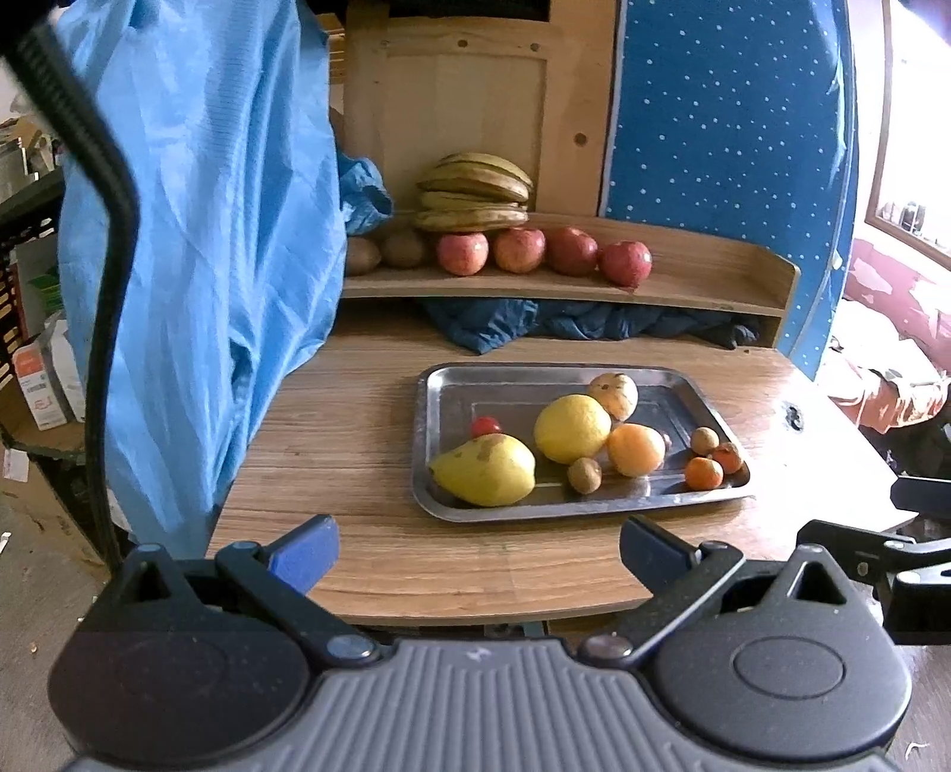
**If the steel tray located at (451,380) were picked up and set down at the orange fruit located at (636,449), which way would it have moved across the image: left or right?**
right

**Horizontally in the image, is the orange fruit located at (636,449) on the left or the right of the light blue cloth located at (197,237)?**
right

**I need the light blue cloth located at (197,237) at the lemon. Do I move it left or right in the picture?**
right

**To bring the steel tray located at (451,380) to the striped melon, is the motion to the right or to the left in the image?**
right

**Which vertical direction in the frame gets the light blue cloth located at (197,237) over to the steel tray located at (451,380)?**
down

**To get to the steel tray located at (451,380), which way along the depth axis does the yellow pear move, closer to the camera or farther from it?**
farther

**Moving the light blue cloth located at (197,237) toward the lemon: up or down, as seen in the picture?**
down

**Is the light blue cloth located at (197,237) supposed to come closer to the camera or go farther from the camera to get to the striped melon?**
farther

